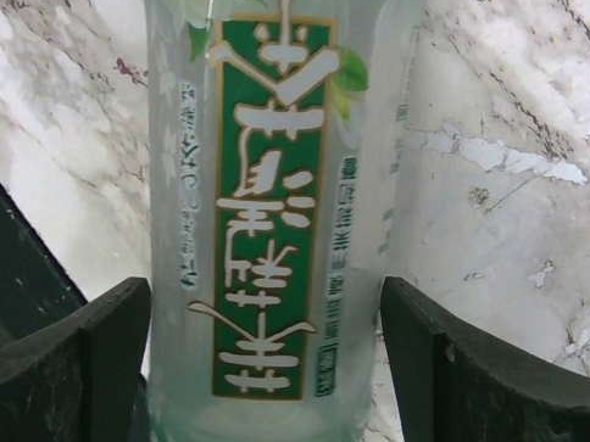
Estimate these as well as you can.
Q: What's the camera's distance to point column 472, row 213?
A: 158 millimetres.
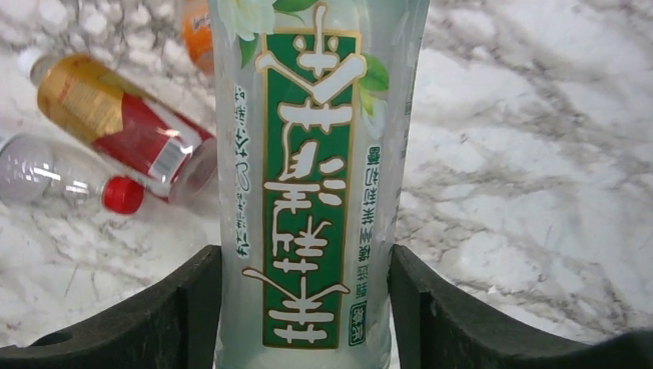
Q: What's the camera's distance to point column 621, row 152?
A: 372 millimetres.
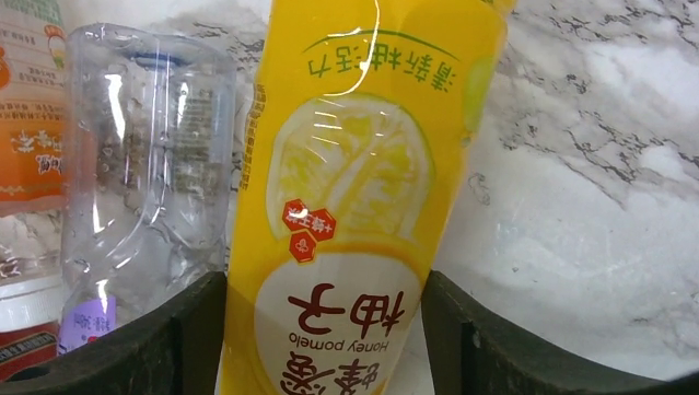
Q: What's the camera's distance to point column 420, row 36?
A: 104 millimetres.
